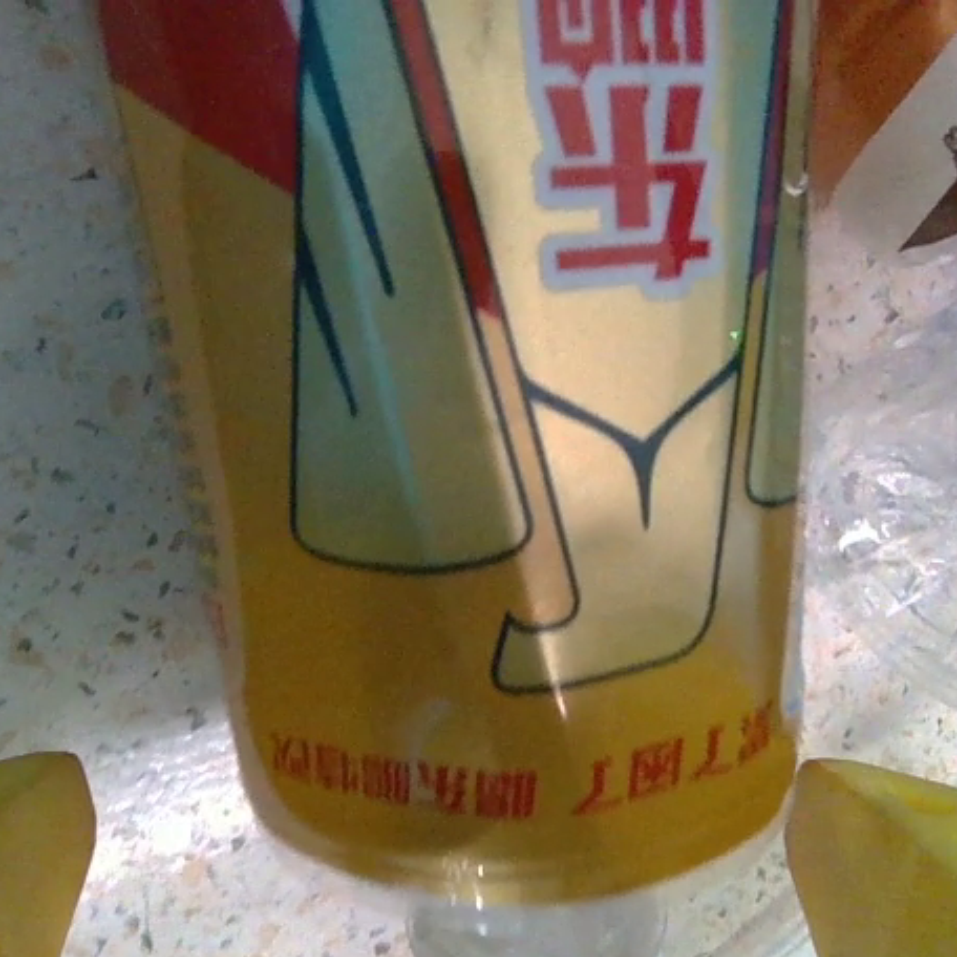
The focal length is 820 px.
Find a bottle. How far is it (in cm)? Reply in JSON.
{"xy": [483, 351], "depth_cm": 5.6}
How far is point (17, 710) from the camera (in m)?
0.110
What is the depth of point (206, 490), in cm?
6.9
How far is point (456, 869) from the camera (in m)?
0.067
